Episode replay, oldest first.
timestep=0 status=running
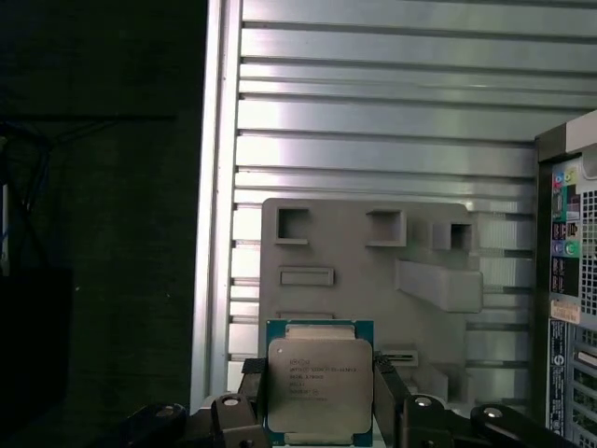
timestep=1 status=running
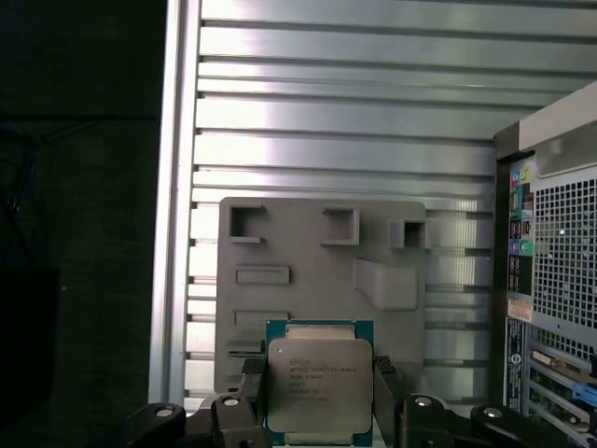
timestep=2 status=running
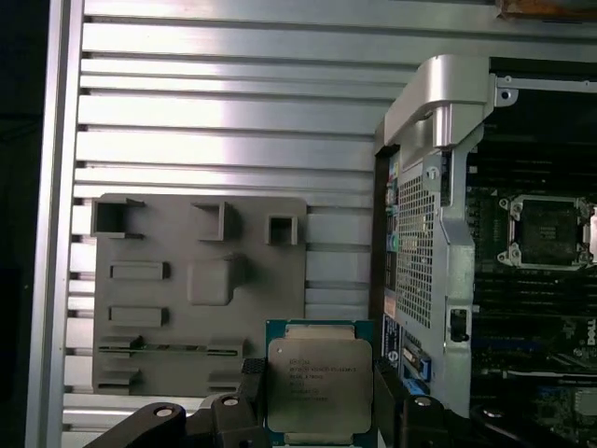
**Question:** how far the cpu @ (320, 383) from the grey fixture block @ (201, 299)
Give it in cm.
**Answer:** ~12.3 cm.

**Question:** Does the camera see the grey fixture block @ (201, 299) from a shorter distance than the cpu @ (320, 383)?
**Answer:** No.

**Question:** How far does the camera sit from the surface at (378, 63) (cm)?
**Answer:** ~40.2 cm.

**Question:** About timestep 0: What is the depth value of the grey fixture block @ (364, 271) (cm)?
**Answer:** ~38.9 cm.

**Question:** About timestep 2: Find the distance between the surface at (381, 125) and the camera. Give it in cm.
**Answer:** ~35.8 cm.

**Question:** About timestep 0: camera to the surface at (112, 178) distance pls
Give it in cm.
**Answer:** ~124.1 cm.

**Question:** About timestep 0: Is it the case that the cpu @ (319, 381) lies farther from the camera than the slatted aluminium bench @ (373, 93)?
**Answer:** No.

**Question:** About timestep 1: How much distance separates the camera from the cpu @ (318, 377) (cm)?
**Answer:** ~14.9 cm.

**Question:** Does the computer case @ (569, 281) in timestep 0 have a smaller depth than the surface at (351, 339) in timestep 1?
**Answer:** No.

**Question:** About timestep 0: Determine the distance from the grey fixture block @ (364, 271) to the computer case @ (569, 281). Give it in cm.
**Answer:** ~19.6 cm.

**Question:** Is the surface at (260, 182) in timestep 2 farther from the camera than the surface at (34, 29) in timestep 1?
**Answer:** No.

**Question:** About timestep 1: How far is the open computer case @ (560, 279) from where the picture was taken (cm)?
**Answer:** ~30.6 cm.

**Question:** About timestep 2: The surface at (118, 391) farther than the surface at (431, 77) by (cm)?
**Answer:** ~12.4 cm.

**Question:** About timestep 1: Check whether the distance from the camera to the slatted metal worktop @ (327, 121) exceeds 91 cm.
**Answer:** No.

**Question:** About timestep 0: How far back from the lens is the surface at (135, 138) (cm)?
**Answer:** ~124.4 cm.

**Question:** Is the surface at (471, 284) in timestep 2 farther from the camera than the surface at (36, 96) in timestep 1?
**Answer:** No.

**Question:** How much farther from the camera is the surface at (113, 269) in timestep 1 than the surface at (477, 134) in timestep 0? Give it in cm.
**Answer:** 83.0 cm.

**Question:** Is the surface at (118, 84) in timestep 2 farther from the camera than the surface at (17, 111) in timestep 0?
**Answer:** No.

